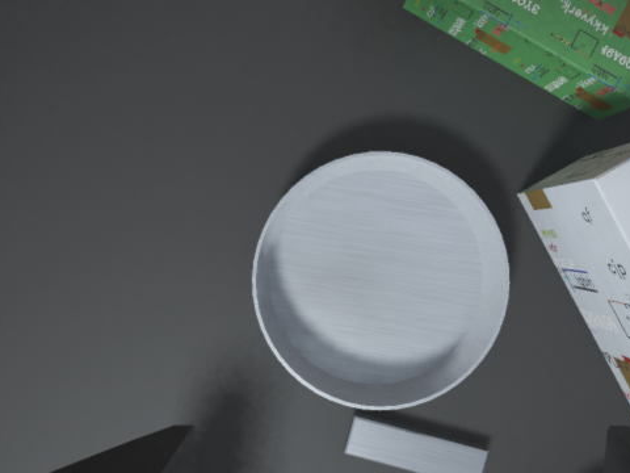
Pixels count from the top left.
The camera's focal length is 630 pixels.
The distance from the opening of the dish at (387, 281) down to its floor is 0.023 metres.
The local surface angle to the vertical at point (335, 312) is 90°.
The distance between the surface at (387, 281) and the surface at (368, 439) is 0.071 metres.
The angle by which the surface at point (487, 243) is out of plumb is 12°.
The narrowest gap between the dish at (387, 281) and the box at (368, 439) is 0.010 metres.
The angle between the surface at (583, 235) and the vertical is 0°.
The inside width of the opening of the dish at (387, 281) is 0.106 metres.
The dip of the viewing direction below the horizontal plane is 90°.
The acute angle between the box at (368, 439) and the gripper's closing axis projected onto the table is 16°.
